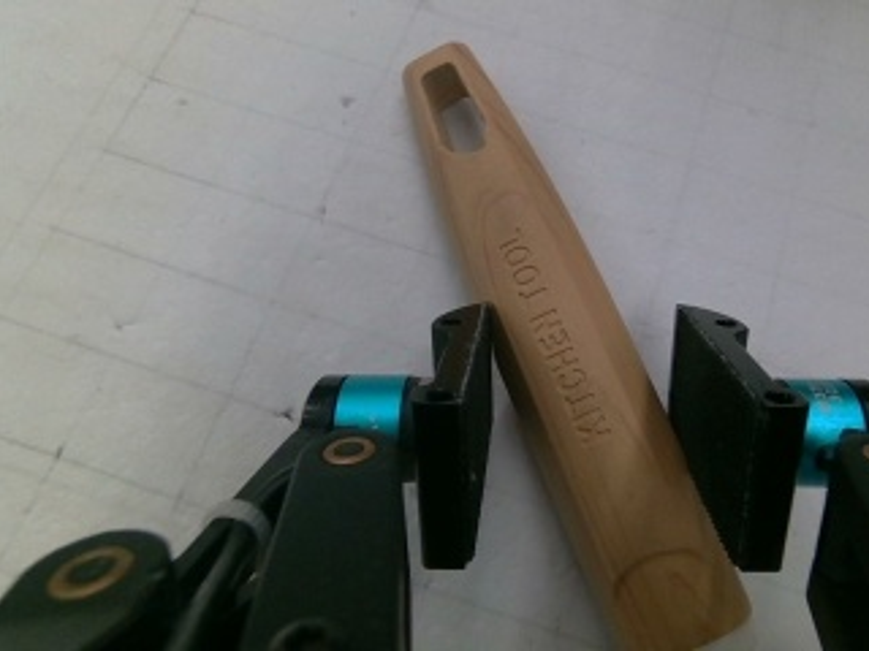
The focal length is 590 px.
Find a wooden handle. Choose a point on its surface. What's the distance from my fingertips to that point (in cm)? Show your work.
Where the fingertips would meet: pixel (580, 359), depth: about 11.2 cm
Wooden handle: pixel (647, 549), depth: about 7.8 cm
Forward = object depth - fingertip depth = 7.8 - 11.2 = -3.4 cm
Right of the fingertips: about 0.6 cm
Down from the fingertips: about 2.4 cm
Distance = sqrt(forward^2 + right^2 + down^2) = sqrt((-3.4)^2 + 0.6^2 + 2.4^2) = 4.2 cm
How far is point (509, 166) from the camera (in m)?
0.101
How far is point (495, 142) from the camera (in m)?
0.103
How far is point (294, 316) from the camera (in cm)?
11.4
